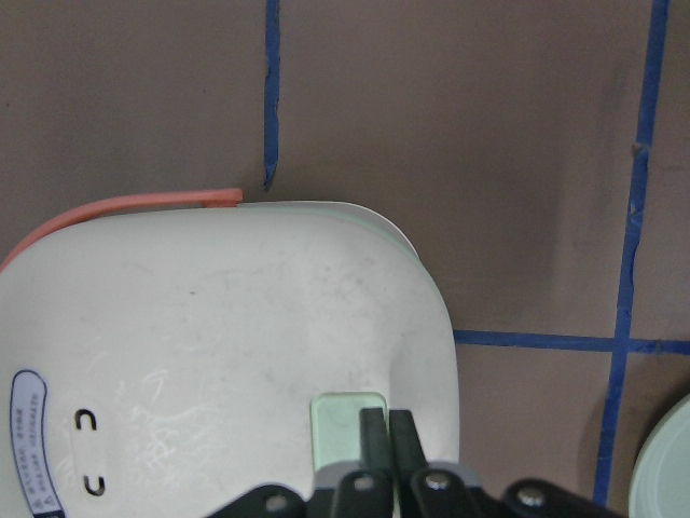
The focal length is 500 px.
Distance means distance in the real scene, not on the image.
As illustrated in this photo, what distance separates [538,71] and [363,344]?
0.789 ft

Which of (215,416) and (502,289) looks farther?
(502,289)

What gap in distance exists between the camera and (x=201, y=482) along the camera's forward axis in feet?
0.576

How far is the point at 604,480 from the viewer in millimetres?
358

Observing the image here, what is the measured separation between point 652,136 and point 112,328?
1.076 feet

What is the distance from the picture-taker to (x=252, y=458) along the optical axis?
173 mm

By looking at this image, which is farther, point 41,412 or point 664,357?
point 664,357

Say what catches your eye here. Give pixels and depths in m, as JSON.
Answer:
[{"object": "square button", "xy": [343, 430], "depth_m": 0.169}]

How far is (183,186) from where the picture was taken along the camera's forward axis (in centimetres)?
34.9

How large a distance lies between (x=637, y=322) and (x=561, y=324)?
0.166ft

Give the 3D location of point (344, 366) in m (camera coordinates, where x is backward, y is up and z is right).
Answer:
(-0.167, -0.037, -0.002)

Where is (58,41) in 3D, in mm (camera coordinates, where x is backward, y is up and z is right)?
(-340, 147, -201)

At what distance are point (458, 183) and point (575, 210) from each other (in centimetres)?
7.9

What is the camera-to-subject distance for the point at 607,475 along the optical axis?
358 mm

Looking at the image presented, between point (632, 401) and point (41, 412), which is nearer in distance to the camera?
point (41, 412)

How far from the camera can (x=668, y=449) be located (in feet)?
1.100

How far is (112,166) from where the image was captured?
1.151ft

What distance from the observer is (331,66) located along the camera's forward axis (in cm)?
32.8
